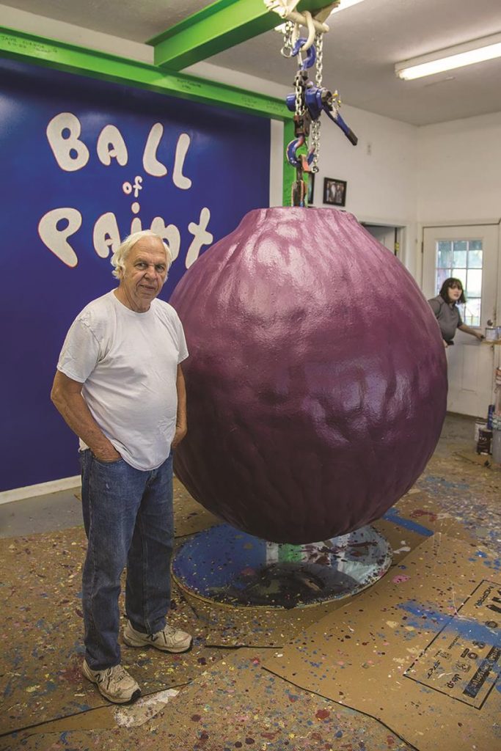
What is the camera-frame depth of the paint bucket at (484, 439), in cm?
425.0
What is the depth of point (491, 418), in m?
4.28
